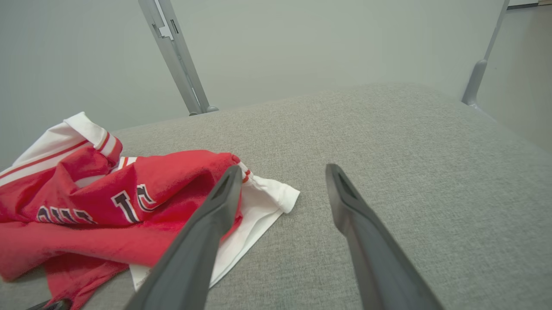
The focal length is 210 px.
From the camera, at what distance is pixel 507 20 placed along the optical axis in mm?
601

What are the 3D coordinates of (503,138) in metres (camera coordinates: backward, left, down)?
(-0.227, -0.251, -0.017)

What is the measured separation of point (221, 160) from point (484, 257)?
18.9 cm

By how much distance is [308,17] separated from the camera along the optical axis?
1.906 feet

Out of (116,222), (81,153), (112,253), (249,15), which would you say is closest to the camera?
(112,253)

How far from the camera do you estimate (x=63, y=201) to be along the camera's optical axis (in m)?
0.17

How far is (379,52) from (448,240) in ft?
2.13

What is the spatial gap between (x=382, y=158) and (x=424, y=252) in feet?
0.33

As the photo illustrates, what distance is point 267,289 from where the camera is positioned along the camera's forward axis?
0.14m

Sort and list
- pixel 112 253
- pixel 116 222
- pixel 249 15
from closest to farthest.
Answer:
1. pixel 112 253
2. pixel 116 222
3. pixel 249 15

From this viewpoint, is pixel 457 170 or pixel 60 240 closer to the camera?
pixel 60 240

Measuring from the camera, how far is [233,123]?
0.33 m

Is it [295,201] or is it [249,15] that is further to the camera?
[249,15]

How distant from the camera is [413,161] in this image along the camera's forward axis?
0.21 meters

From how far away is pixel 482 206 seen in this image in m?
0.17

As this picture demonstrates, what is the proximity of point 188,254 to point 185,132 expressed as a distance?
0.984 feet

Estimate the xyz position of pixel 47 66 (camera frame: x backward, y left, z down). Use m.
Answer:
(-0.583, 0.662, -0.254)

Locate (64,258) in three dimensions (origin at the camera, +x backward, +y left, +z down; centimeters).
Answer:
(-17.7, 18.4, 9.1)

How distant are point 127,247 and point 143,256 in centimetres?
1.4

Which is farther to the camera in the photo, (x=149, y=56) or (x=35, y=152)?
(x=149, y=56)

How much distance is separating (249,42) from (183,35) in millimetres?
184

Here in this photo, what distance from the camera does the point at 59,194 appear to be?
17.5 centimetres

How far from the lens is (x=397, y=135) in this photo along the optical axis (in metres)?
0.25
